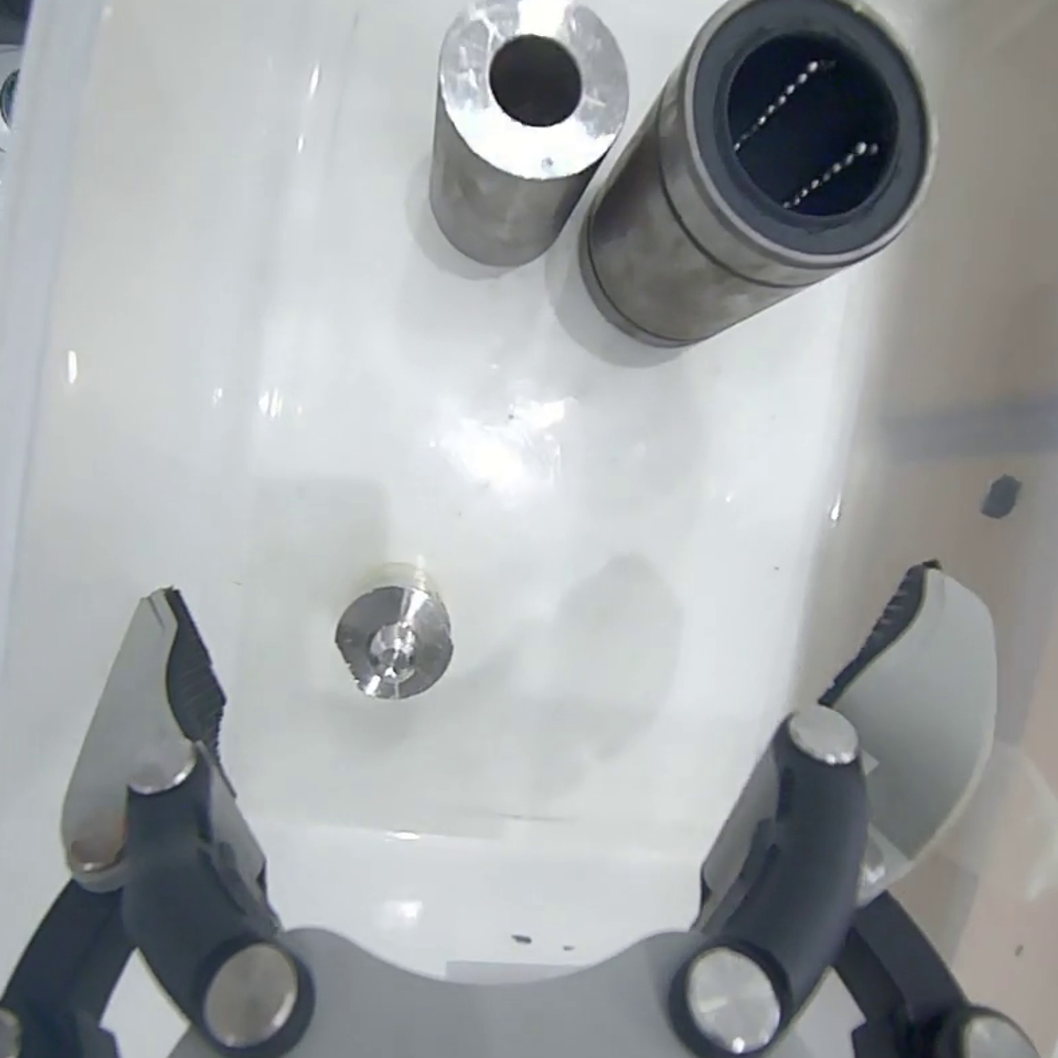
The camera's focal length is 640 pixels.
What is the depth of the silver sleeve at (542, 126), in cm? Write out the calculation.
Physical size ≈ 3.7 cm
Opposite edges: (435, 119), (618, 132)
Apparent size = √((618 - 435)² + (132 - 119)²) = 183 px
Distance from the camera = focal length × physical size / apparent size = 640 × 3.7 / 183 = 12.9 cm
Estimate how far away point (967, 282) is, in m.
0.160
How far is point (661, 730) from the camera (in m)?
0.199
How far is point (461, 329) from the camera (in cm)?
17.6
